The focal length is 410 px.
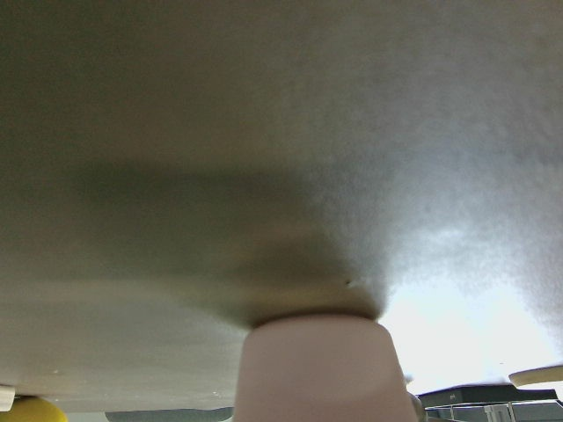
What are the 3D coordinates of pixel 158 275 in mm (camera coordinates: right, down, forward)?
(-31, 16, 100)

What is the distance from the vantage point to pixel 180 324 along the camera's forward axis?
148mm

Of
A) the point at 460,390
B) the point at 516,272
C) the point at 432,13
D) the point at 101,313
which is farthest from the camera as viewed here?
the point at 460,390

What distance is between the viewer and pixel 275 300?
12.4 centimetres

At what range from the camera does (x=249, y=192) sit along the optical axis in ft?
0.22

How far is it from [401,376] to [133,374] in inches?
8.03

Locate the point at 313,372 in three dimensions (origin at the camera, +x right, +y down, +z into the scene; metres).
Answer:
(0.009, 0.050, 0.124)

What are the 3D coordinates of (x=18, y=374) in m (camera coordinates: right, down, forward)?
(-0.166, 0.104, 0.254)

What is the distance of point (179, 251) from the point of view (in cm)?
8.7

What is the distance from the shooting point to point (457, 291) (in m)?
0.12

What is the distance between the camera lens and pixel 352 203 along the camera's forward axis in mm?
71

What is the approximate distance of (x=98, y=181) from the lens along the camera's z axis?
62 millimetres

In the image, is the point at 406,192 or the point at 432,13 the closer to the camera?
the point at 432,13

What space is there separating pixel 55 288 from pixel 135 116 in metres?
0.08

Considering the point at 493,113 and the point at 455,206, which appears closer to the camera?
the point at 493,113

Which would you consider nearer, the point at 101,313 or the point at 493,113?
the point at 493,113

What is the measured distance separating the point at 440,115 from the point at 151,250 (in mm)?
62

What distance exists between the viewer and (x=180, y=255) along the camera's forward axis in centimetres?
8.9

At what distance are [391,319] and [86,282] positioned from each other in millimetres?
108

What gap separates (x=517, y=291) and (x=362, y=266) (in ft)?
0.20

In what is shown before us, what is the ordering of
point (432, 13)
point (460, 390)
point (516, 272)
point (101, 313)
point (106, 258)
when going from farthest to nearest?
point (460, 390) > point (101, 313) > point (516, 272) > point (106, 258) > point (432, 13)

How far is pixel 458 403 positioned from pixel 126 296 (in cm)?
56.5

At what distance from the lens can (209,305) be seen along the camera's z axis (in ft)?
0.41
